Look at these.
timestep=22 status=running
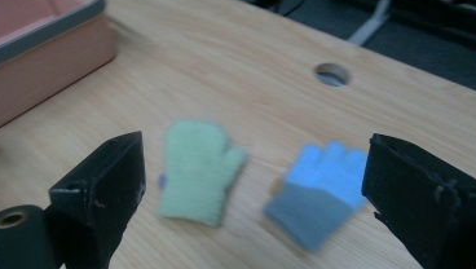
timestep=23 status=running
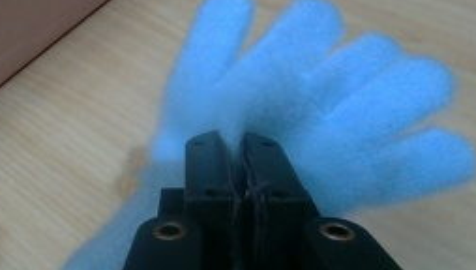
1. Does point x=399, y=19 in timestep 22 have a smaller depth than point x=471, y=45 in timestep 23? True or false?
false
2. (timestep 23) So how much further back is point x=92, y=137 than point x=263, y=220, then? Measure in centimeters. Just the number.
17.8
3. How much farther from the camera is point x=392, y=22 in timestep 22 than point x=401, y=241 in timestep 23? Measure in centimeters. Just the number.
130.2
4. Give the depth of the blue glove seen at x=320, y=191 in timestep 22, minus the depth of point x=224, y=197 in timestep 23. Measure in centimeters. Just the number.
19.5
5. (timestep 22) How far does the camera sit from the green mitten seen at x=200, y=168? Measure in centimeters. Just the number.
27.5
